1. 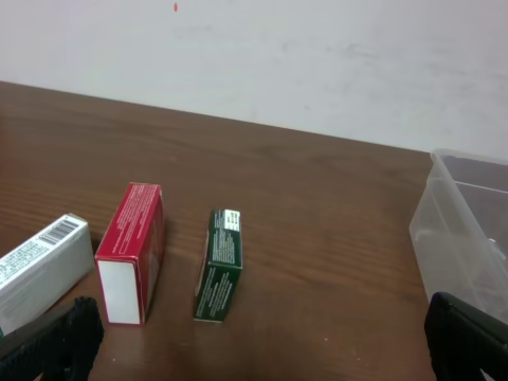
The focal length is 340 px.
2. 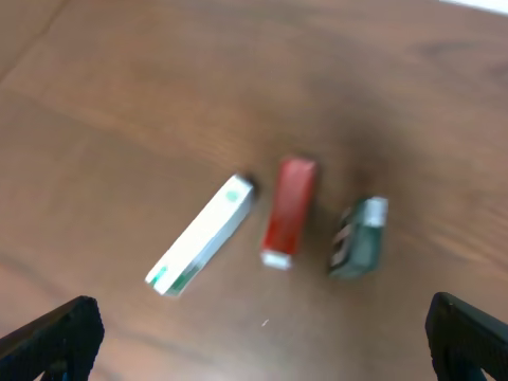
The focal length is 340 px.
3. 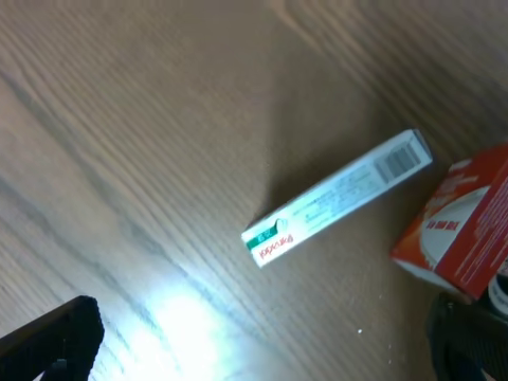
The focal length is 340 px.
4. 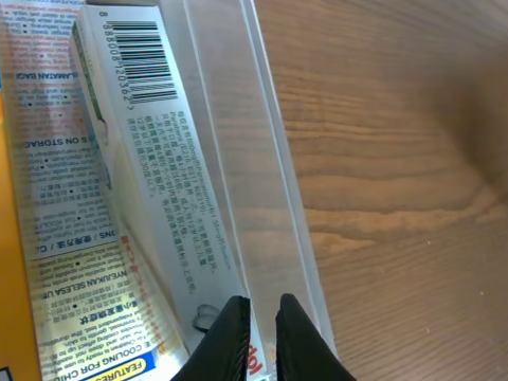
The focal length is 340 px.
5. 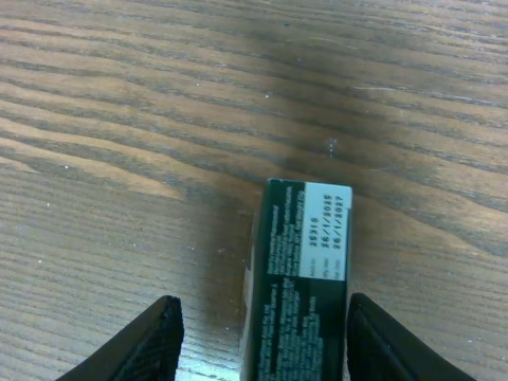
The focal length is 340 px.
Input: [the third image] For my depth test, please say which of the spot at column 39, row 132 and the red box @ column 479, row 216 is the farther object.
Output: The spot at column 39, row 132 is further.
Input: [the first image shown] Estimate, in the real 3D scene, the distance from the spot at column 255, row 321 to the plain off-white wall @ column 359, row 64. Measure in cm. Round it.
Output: Estimated: 43 cm.
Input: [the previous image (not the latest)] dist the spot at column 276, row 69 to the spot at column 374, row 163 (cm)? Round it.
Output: About 10 cm, straight-line.
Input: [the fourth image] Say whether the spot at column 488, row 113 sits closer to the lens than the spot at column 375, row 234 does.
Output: nope
